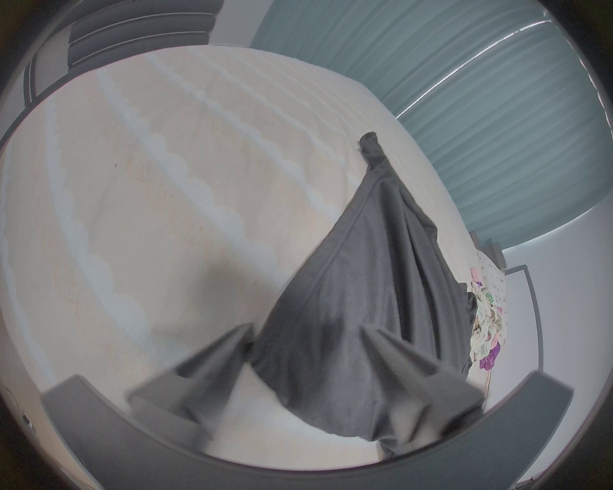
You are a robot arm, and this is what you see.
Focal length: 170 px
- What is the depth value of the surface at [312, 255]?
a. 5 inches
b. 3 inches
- a
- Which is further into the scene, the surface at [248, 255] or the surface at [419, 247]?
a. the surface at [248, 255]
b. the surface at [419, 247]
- b
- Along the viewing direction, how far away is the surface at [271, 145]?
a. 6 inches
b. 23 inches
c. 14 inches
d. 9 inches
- a
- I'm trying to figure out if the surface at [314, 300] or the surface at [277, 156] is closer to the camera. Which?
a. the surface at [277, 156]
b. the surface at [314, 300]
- b
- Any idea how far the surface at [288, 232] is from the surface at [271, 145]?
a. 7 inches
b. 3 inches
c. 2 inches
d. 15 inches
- b
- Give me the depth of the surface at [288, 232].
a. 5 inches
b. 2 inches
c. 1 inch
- a
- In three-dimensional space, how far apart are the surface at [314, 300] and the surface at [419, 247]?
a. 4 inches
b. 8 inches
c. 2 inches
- b
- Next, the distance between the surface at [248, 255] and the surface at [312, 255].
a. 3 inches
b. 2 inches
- b
